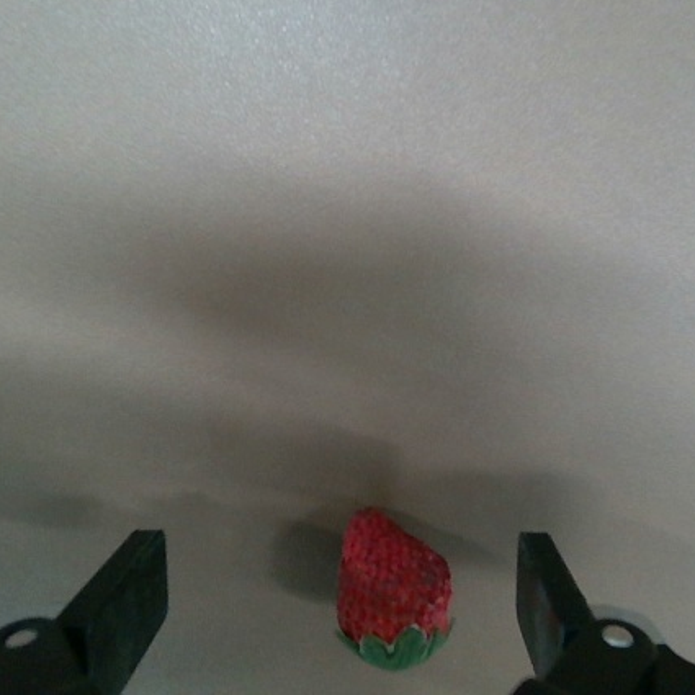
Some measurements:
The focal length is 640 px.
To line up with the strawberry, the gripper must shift right.
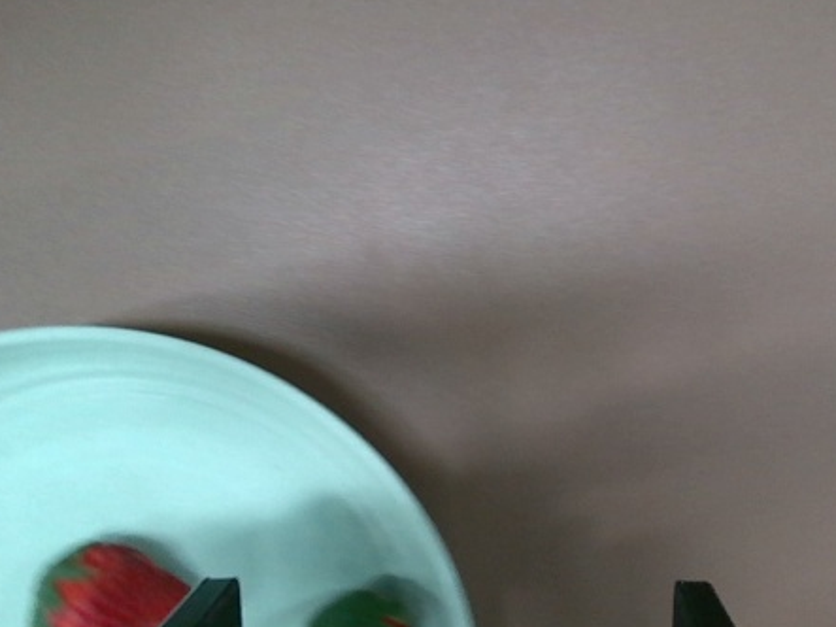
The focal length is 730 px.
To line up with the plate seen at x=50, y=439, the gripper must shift left.
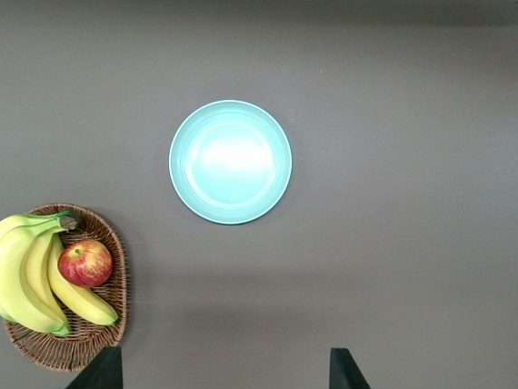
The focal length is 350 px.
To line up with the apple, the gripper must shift left.
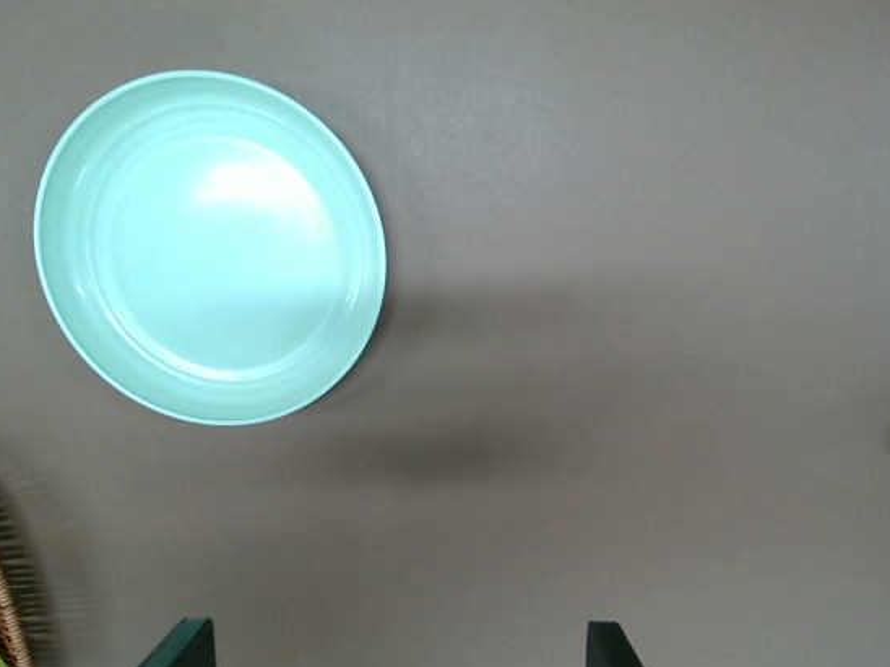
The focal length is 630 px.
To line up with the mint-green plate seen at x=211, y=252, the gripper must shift left.
